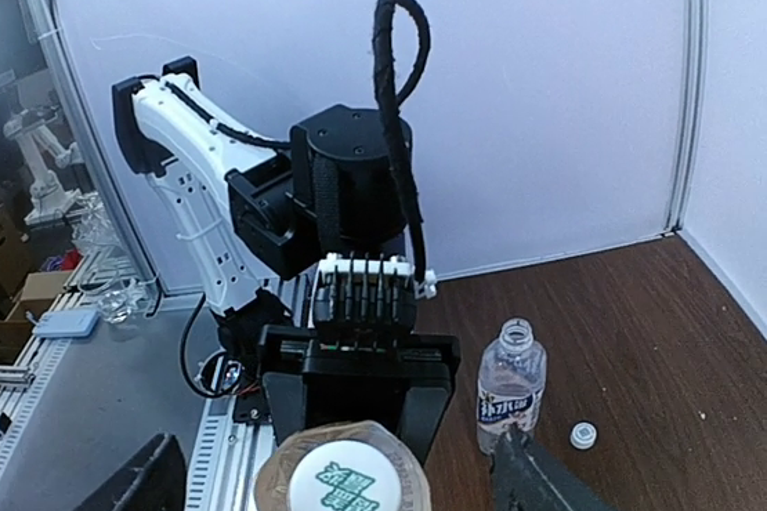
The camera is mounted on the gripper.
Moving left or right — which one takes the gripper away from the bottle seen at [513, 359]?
Left
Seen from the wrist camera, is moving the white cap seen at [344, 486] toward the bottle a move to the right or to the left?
Right
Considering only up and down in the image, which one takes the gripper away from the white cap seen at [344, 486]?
Up
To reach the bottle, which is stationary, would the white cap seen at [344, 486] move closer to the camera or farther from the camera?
Farther
